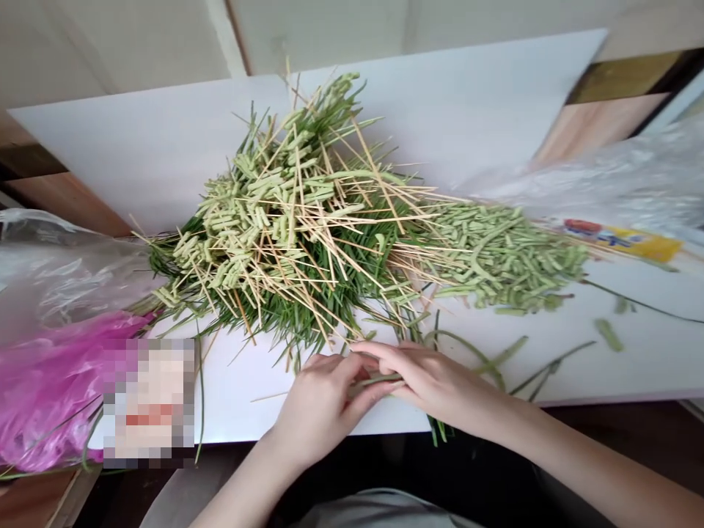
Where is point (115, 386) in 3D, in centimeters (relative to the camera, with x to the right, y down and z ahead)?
(-30.8, 21.3, 25.4)

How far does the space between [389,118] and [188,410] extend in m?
0.897

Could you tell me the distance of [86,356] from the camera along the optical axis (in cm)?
26.8

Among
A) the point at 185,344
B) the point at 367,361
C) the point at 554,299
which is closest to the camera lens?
the point at 367,361

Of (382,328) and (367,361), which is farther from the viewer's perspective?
(382,328)

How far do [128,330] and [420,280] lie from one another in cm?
51.5

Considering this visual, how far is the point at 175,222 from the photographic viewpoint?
0.759 metres

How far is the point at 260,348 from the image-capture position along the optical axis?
0.331 meters

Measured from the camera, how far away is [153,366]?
0.847 feet

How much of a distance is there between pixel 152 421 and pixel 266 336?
0.190m

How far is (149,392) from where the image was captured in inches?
10.07

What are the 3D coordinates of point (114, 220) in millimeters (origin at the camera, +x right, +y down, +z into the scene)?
(-607, -149, 513)

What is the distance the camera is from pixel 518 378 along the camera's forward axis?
30.8 cm

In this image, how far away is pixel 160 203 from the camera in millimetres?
766

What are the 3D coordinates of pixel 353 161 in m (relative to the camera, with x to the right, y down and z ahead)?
(-0.001, -0.246, 0.434)

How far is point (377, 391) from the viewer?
8.96 inches

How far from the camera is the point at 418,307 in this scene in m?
0.395

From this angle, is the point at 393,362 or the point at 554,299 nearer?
the point at 393,362

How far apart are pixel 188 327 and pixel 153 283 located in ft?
0.648

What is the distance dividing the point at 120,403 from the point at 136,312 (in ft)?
0.623

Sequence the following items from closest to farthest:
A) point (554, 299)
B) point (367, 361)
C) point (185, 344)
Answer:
point (367, 361)
point (185, 344)
point (554, 299)

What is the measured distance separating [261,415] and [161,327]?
259 millimetres

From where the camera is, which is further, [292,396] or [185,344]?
[185,344]
